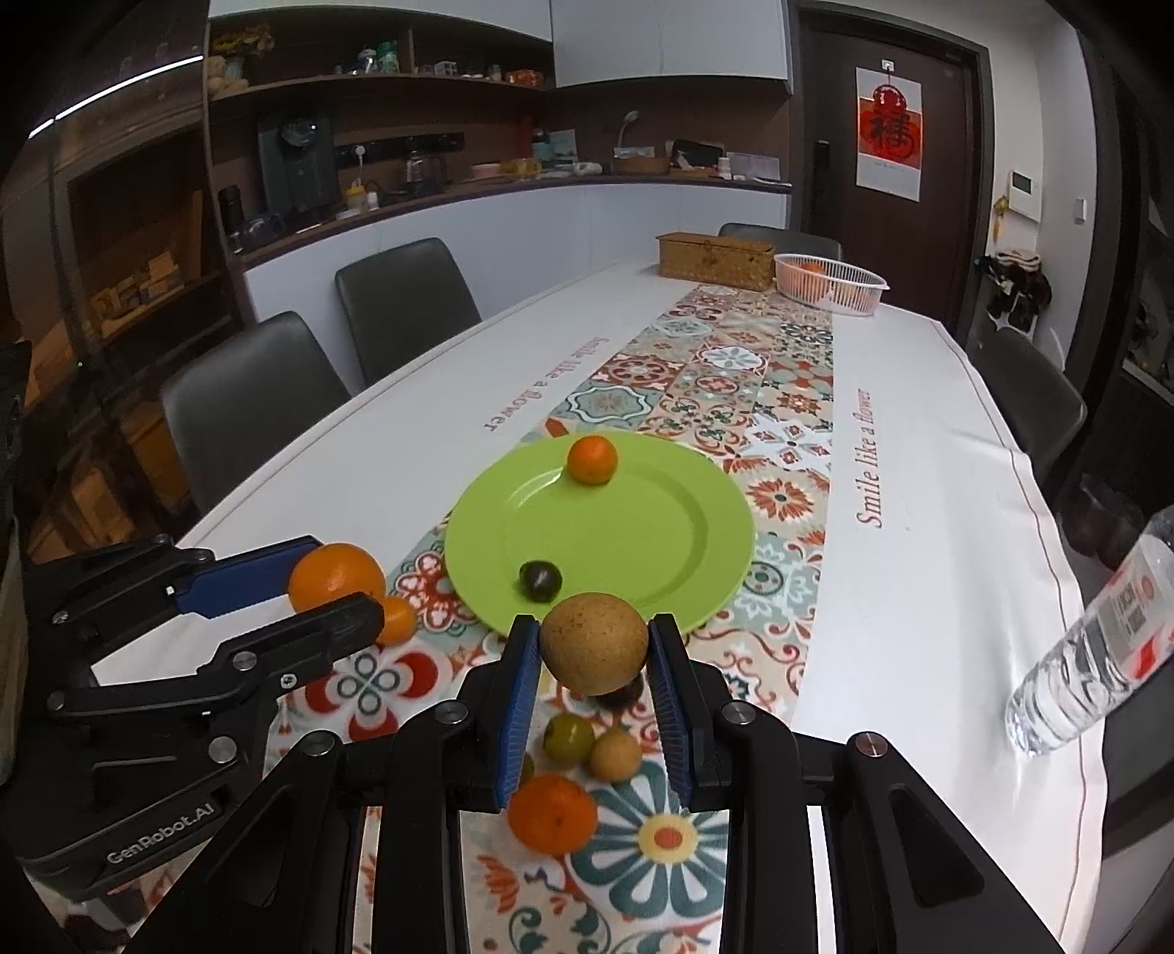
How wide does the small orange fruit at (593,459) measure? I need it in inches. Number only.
1.6
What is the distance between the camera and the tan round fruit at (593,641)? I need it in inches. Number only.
4.2
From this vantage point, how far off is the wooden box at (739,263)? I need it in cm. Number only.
85.3
